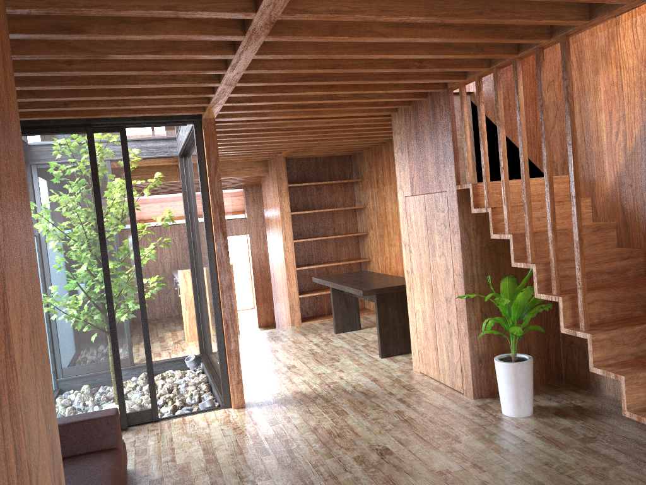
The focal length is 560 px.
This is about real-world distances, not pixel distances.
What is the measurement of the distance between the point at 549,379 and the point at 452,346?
31.5 inches

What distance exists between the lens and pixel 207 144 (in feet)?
14.2

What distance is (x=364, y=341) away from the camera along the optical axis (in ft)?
20.8

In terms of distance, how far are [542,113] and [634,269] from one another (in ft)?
4.04

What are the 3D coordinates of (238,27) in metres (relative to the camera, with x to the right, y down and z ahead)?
(-0.41, -0.97, 2.48)

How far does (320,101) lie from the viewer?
409 centimetres

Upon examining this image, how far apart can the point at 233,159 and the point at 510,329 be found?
4.67m

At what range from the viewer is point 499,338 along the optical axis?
422cm

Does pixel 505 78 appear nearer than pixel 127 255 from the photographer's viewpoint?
No

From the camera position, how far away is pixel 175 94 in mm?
3474

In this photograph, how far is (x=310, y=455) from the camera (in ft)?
11.4

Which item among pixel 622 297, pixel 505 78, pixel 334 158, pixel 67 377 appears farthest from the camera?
pixel 334 158

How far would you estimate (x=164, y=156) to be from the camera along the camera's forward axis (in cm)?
623

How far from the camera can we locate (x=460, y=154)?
5199mm

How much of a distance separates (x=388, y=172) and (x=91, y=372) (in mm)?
4293

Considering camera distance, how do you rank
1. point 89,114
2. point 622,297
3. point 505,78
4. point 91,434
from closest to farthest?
point 91,434
point 622,297
point 89,114
point 505,78

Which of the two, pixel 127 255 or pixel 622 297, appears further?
pixel 127 255

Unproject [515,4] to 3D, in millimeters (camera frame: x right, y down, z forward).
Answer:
(858, -1128, 2614)

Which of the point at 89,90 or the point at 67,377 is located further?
the point at 67,377

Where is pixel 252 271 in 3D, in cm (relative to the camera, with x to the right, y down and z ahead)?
(-143, 46, 1001)

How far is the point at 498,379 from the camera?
12.5 ft

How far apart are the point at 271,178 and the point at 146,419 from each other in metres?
4.17

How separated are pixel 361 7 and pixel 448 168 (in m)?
1.97
